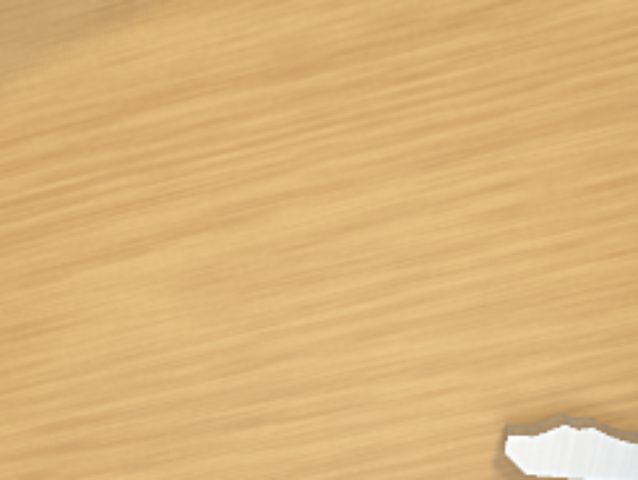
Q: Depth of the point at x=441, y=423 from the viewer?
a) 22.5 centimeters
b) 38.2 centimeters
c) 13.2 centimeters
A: c
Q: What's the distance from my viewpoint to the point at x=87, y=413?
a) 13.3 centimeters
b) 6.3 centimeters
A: a
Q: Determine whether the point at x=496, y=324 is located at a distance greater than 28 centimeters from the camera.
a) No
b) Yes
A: a
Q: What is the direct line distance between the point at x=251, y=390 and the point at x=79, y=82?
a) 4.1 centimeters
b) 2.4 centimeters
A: a
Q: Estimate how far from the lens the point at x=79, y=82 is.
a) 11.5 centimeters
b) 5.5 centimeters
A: a
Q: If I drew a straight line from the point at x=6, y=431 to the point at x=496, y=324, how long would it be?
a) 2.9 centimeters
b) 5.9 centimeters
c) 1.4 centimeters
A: b
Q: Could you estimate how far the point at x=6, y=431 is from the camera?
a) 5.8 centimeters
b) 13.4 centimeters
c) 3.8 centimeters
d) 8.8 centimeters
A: b
